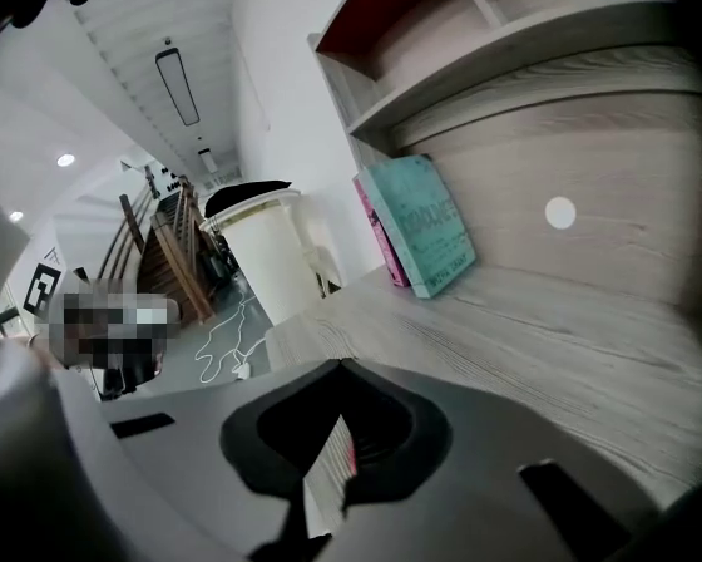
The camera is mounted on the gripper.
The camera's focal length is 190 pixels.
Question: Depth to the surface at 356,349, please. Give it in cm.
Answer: Around 28.4 cm.

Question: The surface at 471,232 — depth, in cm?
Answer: Estimated at 35.4 cm.

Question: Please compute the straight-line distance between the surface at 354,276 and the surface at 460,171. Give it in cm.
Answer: 77.7 cm

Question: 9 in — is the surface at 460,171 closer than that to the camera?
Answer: No.

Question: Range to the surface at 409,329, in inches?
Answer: It's 11.2 in away.

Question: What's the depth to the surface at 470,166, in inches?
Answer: Somewhere near 11.1 in.

